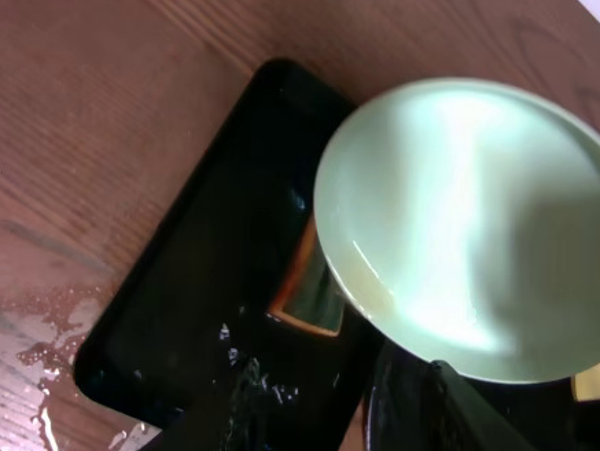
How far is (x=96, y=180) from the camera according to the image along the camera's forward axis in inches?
13.19

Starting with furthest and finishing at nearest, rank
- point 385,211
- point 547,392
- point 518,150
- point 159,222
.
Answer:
point 547,392 > point 159,222 > point 385,211 > point 518,150

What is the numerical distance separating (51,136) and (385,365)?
30.9 centimetres

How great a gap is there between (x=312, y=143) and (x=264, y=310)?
143 mm

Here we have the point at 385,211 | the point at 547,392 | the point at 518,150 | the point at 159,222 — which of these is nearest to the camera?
the point at 518,150

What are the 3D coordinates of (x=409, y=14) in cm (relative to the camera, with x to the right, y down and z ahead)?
(10.9, -20.8, 43.0)

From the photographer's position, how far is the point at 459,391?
7.4 cm

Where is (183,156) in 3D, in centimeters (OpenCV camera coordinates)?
(-8.9, -5.4, 35.4)

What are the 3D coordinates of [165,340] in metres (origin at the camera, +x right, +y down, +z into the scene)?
(-0.096, 0.083, 0.331)

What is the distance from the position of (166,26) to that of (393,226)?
0.828ft

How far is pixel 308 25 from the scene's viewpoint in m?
0.398

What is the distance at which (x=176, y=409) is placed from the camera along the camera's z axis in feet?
1.077

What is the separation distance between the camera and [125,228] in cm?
33.7

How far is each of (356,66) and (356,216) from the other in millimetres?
214

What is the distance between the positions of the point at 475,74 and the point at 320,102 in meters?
0.188

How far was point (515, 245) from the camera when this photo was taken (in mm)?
227

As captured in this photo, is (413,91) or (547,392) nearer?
(413,91)

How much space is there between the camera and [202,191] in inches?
13.82

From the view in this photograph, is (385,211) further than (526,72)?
No

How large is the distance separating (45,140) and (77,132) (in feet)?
0.068

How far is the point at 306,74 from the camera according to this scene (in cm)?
34.4

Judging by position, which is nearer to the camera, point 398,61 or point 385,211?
point 385,211

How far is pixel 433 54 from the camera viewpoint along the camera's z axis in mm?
432
